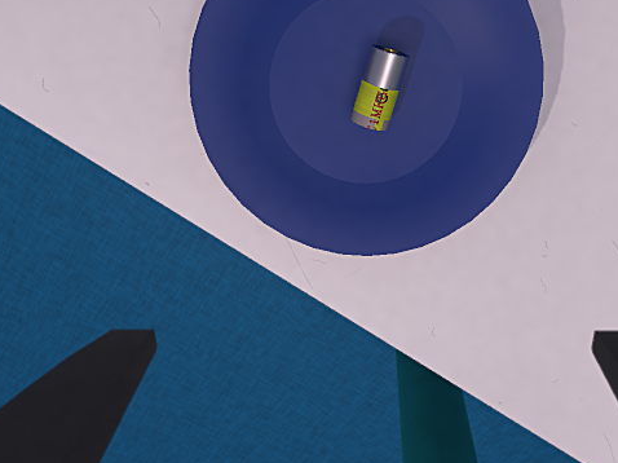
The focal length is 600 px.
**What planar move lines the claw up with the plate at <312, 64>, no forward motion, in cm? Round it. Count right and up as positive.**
[-4, 0]

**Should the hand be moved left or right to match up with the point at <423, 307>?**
right

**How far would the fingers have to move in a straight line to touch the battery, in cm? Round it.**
30

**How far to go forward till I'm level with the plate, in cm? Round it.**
32

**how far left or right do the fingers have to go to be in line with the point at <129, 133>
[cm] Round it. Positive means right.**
-17

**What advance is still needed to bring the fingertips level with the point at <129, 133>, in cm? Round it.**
33

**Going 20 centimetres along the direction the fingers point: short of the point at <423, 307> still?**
yes

